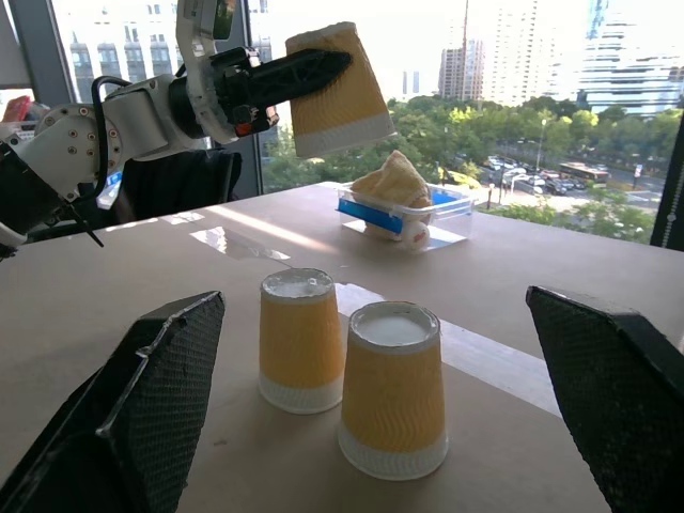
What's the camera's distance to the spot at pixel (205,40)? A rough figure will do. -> 33 centimeters
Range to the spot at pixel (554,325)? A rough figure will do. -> 9 centimeters
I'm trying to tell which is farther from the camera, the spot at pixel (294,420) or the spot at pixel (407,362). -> the spot at pixel (294,420)
